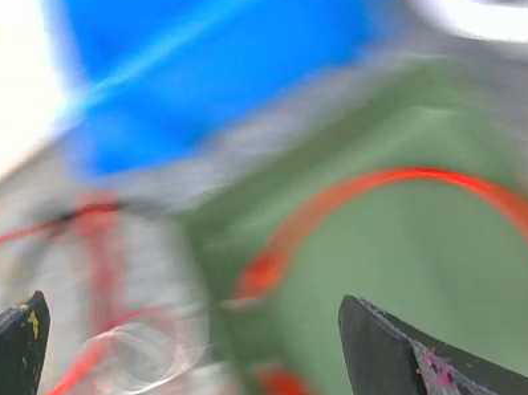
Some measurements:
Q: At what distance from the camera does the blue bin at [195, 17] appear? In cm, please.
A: Roughly 28.2 cm.
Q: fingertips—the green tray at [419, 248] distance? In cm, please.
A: 20.1 cm.
